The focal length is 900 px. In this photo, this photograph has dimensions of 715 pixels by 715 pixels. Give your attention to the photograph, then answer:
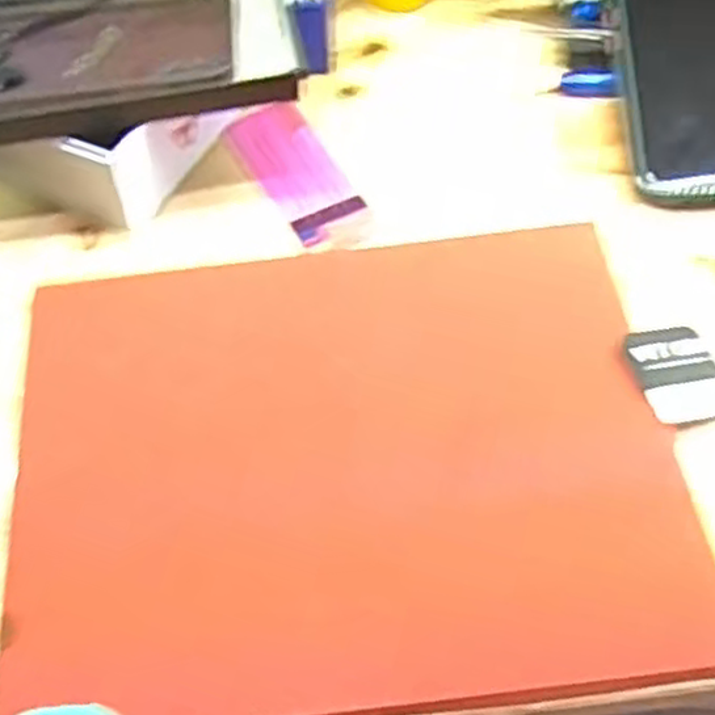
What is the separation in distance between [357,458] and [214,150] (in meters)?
0.188

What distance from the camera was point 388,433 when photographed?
1.114ft

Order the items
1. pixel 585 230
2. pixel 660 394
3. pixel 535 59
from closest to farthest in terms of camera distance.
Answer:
1. pixel 660 394
2. pixel 585 230
3. pixel 535 59

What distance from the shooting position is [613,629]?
0.996ft

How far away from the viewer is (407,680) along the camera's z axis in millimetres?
294

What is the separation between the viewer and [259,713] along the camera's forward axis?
0.931 ft

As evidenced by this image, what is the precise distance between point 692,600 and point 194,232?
0.839 feet

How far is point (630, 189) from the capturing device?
0.414 meters

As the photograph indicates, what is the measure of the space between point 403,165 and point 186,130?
10.2 centimetres

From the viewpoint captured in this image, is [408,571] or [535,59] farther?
[535,59]

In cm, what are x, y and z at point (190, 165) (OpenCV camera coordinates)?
(-7.9, -9.1, 43.0)

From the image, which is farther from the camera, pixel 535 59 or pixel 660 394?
pixel 535 59

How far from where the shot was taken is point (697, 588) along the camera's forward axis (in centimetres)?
31.0

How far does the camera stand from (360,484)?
12.93 inches

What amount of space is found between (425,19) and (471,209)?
137 millimetres

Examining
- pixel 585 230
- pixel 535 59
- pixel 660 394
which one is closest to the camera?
pixel 660 394

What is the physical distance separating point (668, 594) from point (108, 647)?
191 millimetres

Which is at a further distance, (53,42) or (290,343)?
(53,42)

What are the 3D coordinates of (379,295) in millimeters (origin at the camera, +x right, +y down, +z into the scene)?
(9, -26, 384)

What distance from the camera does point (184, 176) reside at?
0.428m

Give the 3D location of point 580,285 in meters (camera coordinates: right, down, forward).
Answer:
(0.093, -0.030, 0.383)

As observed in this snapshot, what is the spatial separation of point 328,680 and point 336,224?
0.679 ft

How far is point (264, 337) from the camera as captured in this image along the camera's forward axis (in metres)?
0.367
